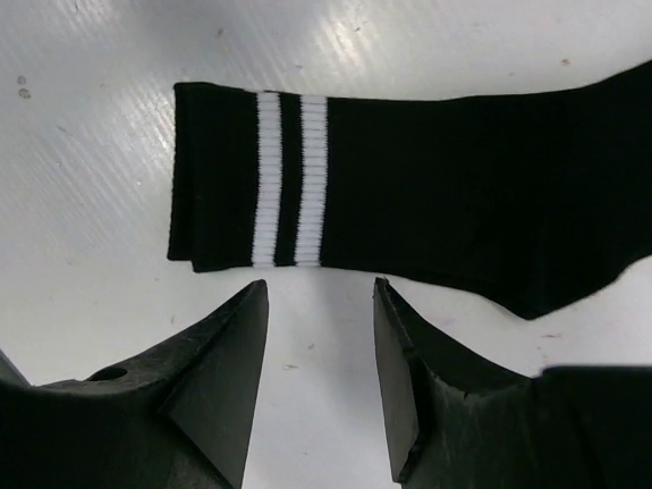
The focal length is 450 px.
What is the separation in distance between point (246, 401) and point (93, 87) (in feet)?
0.469

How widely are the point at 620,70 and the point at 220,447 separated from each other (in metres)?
0.206

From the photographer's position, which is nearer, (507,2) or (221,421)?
(221,421)

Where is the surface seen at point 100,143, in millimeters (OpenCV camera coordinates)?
(-94, -42, 187)

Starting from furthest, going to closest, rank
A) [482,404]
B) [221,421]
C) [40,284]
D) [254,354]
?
[40,284], [254,354], [221,421], [482,404]

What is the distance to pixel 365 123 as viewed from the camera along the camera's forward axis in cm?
18.4

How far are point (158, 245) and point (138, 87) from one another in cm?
6.6

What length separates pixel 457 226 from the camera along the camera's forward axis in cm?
19.2

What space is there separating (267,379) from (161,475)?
0.487 feet

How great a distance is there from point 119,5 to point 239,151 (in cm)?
7.3

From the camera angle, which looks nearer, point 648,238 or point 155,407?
point 155,407

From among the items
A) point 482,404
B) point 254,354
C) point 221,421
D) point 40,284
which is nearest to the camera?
point 482,404

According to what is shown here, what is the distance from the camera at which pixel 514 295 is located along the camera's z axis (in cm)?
20.1

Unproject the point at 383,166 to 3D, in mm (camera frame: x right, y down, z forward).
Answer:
(24, -33, 187)

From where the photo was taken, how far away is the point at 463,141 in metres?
0.186

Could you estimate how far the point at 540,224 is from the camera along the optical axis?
192mm

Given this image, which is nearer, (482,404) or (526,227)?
(482,404)

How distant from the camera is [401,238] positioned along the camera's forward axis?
194mm

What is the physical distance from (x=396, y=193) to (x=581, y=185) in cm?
8.0

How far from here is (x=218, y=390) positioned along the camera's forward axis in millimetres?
92

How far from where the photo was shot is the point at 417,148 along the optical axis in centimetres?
18.6

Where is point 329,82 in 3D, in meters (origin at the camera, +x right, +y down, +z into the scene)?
(0.001, -0.067, 0.182)

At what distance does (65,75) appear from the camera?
0.592ft
